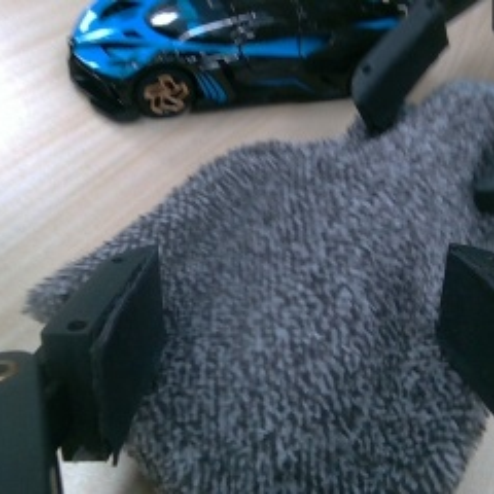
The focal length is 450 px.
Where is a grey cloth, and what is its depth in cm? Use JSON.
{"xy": [309, 400], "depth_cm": 8.1}
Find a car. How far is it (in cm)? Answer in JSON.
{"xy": [171, 56], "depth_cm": 16.6}
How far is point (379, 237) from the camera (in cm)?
10.2
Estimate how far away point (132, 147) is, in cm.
16.7
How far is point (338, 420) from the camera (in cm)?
7.9
